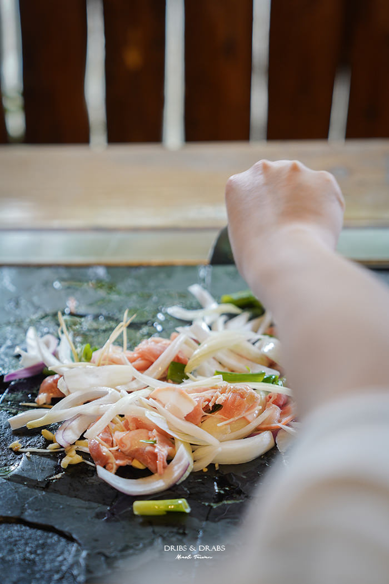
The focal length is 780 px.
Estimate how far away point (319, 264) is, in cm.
40.6
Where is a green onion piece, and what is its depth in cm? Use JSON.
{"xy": [160, 506], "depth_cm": 49.1}
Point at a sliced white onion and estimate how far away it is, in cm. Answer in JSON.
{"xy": [153, 480], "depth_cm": 51.0}
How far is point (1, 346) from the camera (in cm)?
69.1
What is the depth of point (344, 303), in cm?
37.4
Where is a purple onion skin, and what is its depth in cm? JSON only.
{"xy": [24, 372], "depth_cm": 63.4}
